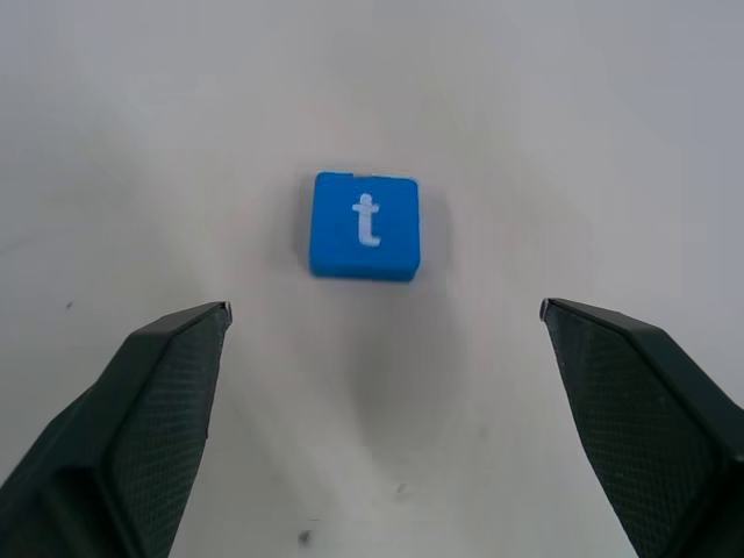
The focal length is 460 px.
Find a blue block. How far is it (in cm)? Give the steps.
Location: (365, 215)
Edge pixels: (312, 223), (419, 230)
Apparent span = √((419 − 312)² + (230 − 223)²) = 107 px
Physical span ≈ 3.1 cm
Distance from the camera = focal length × physical span / apparent span = 460 × 3.1 / 107 = 13.3 cm
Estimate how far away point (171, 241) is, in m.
0.14
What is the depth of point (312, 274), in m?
0.14
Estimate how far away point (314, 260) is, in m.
0.13
